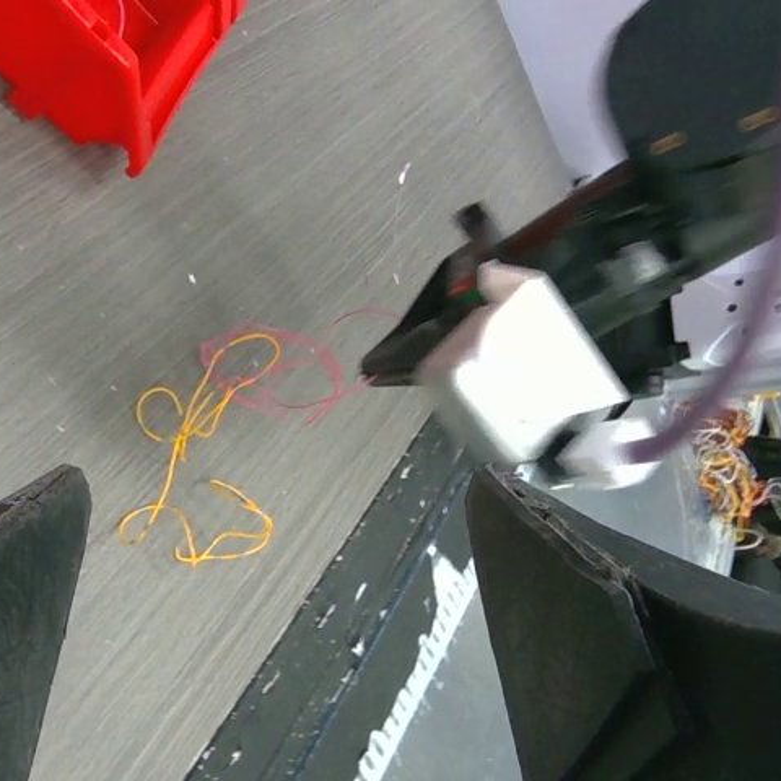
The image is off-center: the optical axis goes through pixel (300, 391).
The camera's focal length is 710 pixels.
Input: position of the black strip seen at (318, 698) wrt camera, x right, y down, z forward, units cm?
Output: (1.0, 18.2, 41.7)
